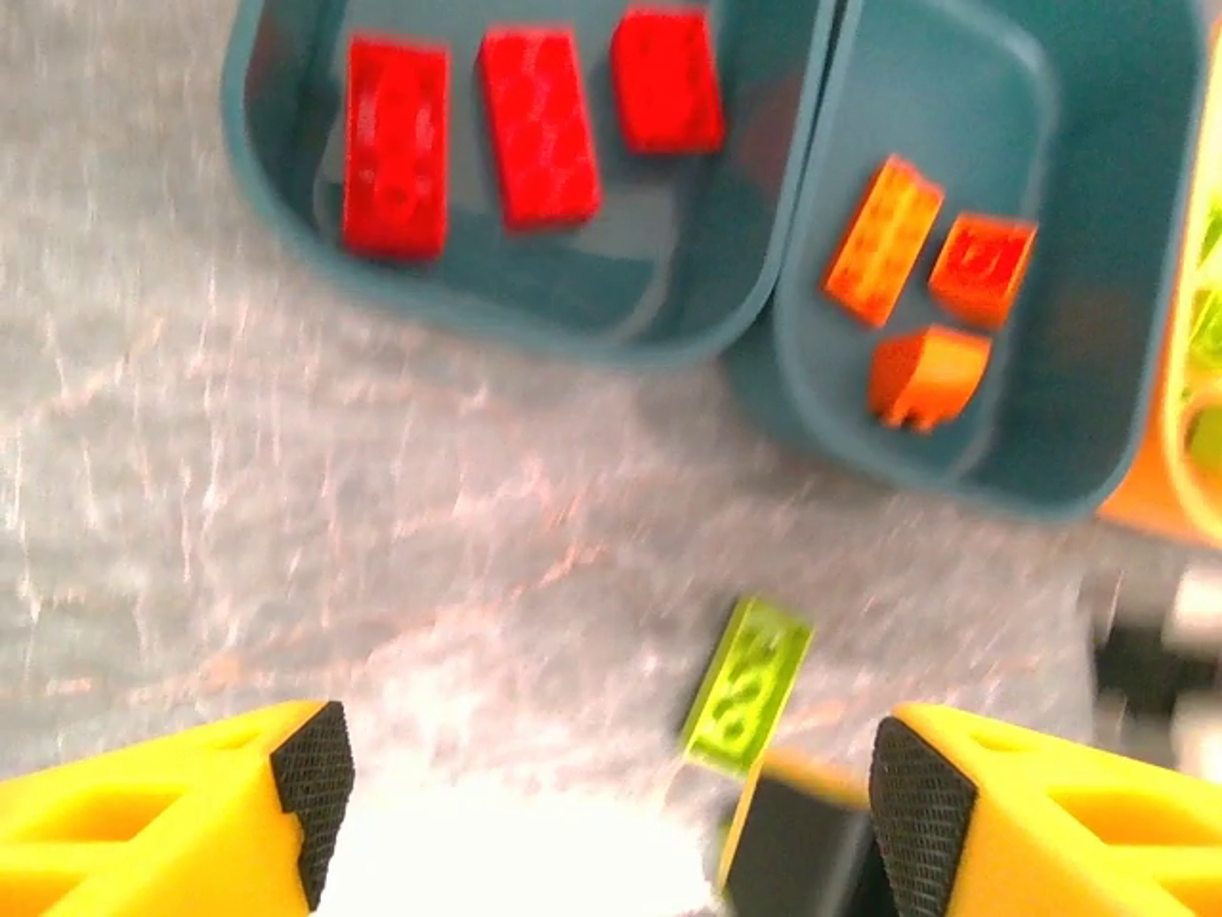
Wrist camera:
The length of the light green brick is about 68 millimetres.
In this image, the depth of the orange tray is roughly 294 millimetres.
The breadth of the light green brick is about 36 millimetres.
